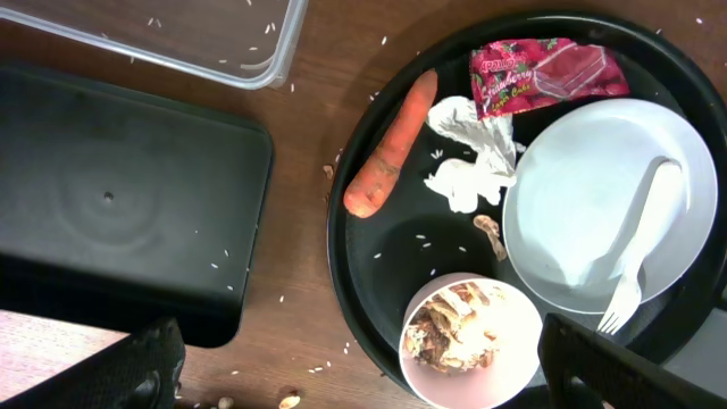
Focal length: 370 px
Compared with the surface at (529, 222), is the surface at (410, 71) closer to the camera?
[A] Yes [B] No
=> A
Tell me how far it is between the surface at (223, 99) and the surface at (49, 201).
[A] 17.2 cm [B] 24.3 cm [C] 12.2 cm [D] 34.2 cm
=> A
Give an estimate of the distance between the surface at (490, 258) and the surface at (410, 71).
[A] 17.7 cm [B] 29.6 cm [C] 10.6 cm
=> A
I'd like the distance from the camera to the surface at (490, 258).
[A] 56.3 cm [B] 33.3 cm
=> B
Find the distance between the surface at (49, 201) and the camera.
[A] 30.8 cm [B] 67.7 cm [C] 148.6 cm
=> A
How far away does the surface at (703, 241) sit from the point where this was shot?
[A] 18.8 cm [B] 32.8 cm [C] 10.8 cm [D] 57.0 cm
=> B
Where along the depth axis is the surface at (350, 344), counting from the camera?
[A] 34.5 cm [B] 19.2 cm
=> A
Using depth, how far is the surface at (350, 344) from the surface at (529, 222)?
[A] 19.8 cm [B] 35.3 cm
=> A
